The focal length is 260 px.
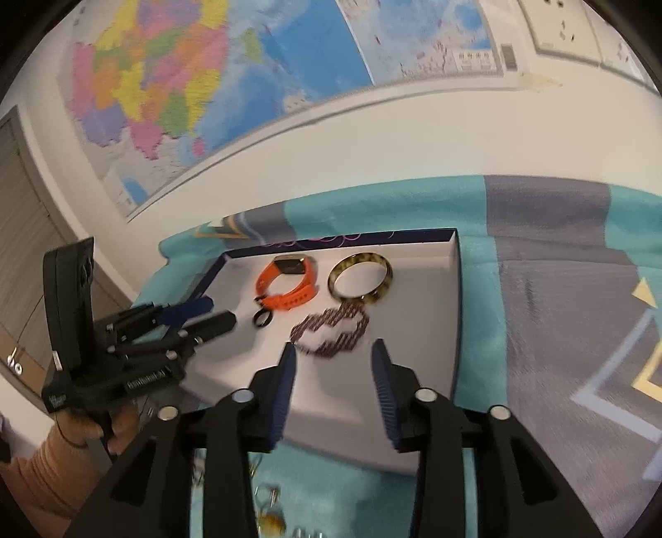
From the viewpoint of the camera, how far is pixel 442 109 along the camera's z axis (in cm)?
18.7

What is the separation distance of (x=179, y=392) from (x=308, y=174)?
0.301 meters

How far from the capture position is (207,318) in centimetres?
17.7

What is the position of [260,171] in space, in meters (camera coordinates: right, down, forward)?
(-0.101, -0.160, 0.317)

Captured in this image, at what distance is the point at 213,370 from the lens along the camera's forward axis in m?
0.224

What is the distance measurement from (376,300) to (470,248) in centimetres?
10.1

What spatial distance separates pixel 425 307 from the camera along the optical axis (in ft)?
0.620

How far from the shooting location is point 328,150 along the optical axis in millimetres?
266

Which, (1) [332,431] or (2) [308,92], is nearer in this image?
(1) [332,431]

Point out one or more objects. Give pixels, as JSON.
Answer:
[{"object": "map", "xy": [186, 83]}]

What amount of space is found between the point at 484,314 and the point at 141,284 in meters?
1.292

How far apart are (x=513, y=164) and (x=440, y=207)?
0.332 ft

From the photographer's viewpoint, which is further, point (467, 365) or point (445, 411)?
point (467, 365)

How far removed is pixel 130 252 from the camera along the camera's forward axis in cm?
73.1

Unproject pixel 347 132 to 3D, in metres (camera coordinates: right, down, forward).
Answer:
(0.017, -0.169, 0.242)

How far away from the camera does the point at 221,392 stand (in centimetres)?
20.2

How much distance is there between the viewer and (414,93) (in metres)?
0.185

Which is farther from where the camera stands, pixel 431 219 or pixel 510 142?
pixel 431 219
